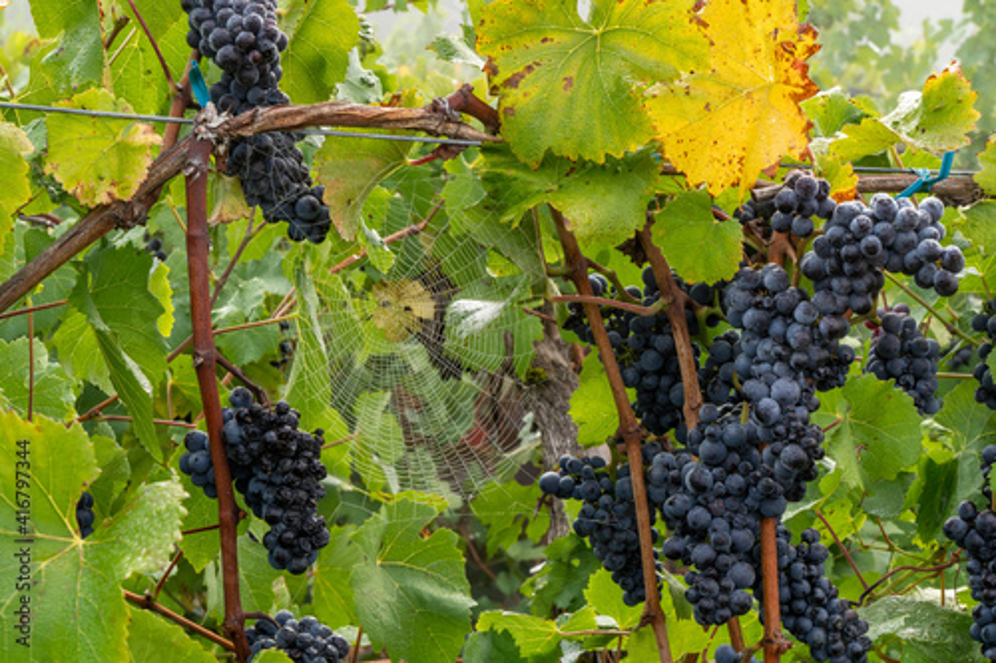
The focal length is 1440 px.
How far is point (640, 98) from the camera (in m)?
0.74
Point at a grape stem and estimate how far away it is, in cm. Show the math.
Location: (212, 383)
Opposite edges: (196, 132), (240, 658)
Size in pixels = sqrt((240 - 196)**2 + (658 - 132)**2) = 528 px
Physical size ~ 27.2 cm
Depth = focal length * physical size / size in pixels = 1440 * 27.2 / 528 = 74.2 cm
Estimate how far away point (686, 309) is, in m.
0.80
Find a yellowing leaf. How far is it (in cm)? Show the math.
Location: (98, 150)
Opposite edges: (60, 102), (132, 194)
Size in pixels = sqrt((132 - 60)**2 + (194 - 102)**2) = 117 px
Physical size ~ 6.0 cm
Depth = focal length * physical size / size in pixels = 1440 * 6.0 / 117 = 73.8 cm
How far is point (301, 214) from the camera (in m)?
0.80
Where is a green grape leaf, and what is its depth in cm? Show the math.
Location: (572, 192)
Opposite edges: (483, 182), (650, 198)
Size in pixels = sqrt((650 - 483)**2 + (198 - 182)**2) = 168 px
Physical size ~ 8.8 cm
Depth = focal length * physical size / size in pixels = 1440 * 8.8 / 168 = 75.4 cm
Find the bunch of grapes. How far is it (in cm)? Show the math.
Location: (783, 369)
Opposite edges: (769, 265), (801, 496)
Size in pixels = sqrt((801 - 769)**2 + (496 - 265)**2) = 233 px
Physical size ~ 11.3 cm
Depth = focal length * physical size / size in pixels = 1440 * 11.3 / 233 = 69.8 cm
